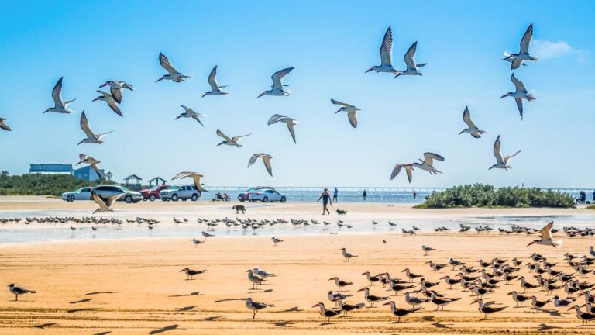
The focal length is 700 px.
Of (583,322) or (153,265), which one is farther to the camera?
(153,265)

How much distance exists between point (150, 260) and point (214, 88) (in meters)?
6.07

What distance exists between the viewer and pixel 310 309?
12.5 meters

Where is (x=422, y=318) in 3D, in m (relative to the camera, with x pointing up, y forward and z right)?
(-2.59, 12.06, 2.15)

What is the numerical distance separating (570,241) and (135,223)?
20143 millimetres

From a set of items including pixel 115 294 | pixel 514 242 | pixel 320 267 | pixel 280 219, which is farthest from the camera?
pixel 280 219

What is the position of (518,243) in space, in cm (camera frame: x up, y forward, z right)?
(-282, 2569, 815)

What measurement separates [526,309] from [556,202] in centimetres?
5130

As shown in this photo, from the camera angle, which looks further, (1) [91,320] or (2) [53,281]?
(2) [53,281]

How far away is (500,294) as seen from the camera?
14.3m

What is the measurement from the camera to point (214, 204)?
65.4m

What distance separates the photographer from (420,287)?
47.9 ft

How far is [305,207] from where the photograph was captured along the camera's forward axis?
60124 millimetres

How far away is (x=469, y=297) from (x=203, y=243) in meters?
12.4

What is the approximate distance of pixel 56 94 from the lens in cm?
2122

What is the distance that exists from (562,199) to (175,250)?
47.2m

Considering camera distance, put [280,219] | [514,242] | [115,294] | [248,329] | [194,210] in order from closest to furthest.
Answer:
[248,329], [115,294], [514,242], [280,219], [194,210]

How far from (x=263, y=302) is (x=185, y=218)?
1036 inches

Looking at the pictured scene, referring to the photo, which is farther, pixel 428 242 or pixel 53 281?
pixel 428 242

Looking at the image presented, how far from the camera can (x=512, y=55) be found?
20.2 metres

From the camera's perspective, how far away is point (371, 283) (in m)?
15.6

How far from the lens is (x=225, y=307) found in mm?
12926

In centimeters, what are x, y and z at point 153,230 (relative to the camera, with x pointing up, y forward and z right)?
(-276, 3100, -628)
